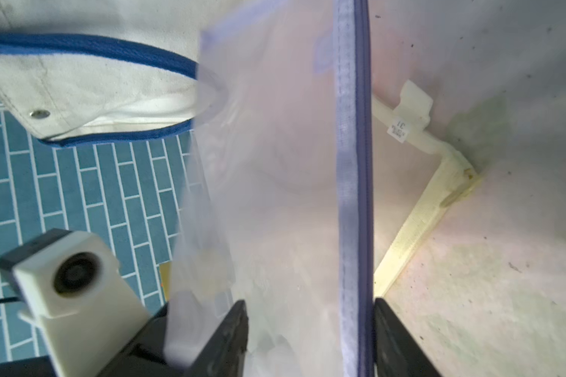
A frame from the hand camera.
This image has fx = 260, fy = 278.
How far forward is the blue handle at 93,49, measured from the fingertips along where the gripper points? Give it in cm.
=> 12.5 cm.
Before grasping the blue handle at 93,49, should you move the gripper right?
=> No.
